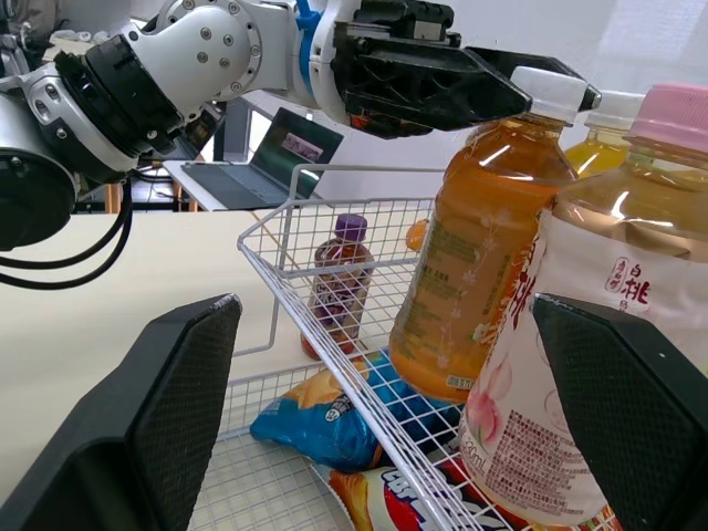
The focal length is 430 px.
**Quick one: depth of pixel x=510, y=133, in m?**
Approximately 0.18 m.

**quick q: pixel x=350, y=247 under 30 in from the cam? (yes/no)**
Yes.

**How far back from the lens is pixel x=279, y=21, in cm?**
Approximately 25 cm.

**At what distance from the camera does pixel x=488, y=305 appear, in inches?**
Approximately 8 in.

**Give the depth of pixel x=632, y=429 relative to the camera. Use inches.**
Approximately 3 in.

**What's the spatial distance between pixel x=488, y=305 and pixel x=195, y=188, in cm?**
Approximately 117 cm.

